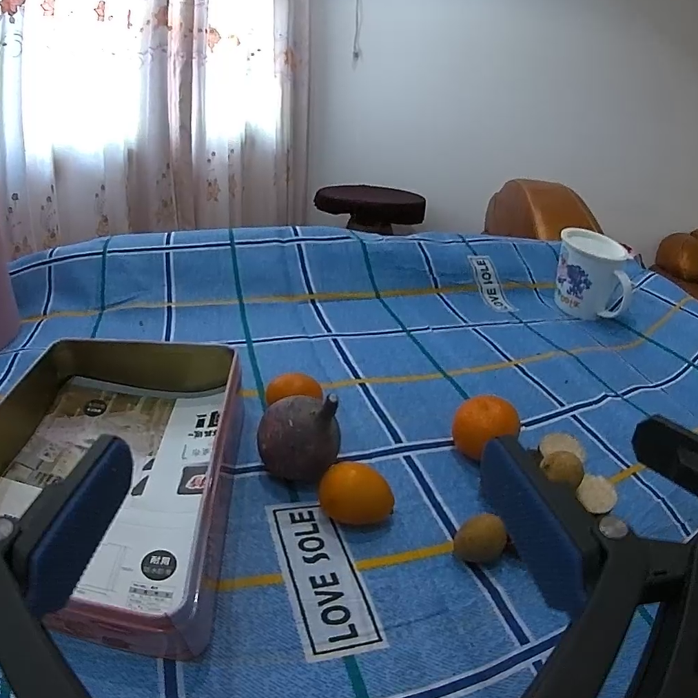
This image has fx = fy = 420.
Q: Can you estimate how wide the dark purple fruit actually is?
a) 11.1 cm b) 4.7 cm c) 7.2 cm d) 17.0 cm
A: b
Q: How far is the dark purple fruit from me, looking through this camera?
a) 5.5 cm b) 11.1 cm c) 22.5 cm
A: c
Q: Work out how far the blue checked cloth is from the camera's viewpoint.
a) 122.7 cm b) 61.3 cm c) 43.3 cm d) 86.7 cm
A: c
